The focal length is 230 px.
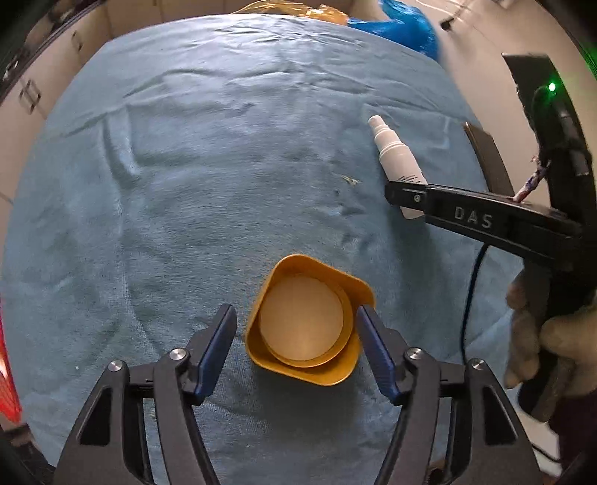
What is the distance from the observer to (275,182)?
0.552ft

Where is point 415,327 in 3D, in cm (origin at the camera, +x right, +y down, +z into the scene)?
(9.8, 6.5, 16.4)

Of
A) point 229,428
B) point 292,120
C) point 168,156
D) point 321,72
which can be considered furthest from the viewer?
point 321,72

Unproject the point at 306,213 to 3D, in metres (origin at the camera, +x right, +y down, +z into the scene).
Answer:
(0.007, -0.026, 0.167)

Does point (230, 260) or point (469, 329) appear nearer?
point (230, 260)

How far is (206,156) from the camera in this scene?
0.162 metres

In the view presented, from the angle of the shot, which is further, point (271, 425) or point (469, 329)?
point (469, 329)

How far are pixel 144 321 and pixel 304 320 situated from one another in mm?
109

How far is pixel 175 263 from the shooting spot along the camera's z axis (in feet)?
0.460

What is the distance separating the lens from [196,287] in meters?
0.140

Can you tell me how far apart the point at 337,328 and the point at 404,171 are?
0.436ft

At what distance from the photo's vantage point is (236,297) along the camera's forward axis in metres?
0.144

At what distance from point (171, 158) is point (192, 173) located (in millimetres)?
27

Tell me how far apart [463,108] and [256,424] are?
0.539m

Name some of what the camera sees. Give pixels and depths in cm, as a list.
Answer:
- blue towel (205, 186): 15.7 cm
- yellow plastic cup (307, 324): 11.7 cm

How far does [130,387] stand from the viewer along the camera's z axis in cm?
5.3

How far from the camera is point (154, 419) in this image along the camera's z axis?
0.108 metres

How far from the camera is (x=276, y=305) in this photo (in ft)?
0.393
